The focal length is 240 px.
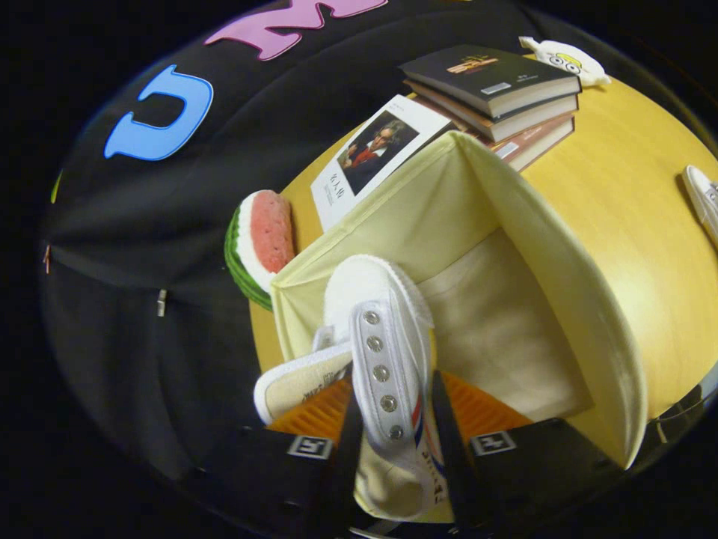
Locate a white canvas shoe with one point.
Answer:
(378, 329)

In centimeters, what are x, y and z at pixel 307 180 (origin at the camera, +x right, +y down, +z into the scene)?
(-12.7, -23.8, 53.8)

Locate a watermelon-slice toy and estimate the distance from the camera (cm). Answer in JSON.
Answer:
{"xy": [262, 244], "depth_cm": 40.2}

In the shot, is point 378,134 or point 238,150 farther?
point 238,150

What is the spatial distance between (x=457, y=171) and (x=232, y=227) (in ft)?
1.410

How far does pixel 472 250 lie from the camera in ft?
0.785

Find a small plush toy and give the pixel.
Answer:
(565, 59)

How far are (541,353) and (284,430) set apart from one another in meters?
0.225

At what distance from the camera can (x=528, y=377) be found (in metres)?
0.177

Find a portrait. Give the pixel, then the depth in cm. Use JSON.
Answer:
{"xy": [374, 154], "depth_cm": 31.5}

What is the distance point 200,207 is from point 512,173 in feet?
2.482

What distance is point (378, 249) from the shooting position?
196 mm

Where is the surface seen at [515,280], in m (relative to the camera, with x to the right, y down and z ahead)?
(0.150, 0.011, 0.202)

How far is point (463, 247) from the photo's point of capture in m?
0.232

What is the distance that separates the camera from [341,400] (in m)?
0.104

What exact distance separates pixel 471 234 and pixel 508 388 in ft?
0.617

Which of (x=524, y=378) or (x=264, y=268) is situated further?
(x=264, y=268)

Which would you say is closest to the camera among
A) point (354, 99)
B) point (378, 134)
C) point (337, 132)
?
point (378, 134)

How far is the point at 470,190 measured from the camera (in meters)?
0.159

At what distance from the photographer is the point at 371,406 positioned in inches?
3.71

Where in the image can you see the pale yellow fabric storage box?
[550, 247]

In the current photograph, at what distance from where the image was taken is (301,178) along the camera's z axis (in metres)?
0.565
